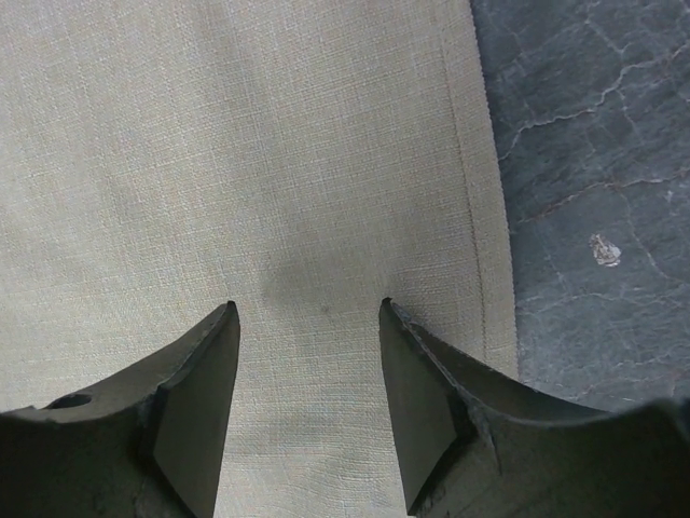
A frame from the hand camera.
From the camera, the surface at (164, 97) is more distant than the surface at (680, 111) by 31 millimeters.
The estimated depth of the surface at (524, 454) from the camera is 52 millimeters.
Taking depth into account, the surface at (664, 60) and the surface at (336, 452) are 155 millimeters apart.
The direct distance between the surface at (500, 24) and the surface at (680, 111) works out to 51 millimeters.
The surface at (336, 452) is at a depth of 171 millimeters.
The surface at (664, 60) sits 124 millimeters from the camera.
The camera is separated from the surface at (617, 209) by 133 millimeters.
